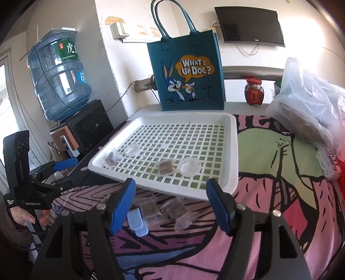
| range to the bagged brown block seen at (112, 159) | 27.5 centimetres |
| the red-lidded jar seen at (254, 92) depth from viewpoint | 38.8 centimetres |
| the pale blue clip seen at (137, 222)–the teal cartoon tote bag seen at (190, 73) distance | 47.0 centimetres |
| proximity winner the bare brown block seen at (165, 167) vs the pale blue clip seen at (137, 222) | the pale blue clip |
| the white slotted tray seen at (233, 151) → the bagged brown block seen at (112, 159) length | 24.8 centimetres |
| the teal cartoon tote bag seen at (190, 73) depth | 42.7 centimetres |
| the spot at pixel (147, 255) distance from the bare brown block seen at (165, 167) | 14.7 centimetres |
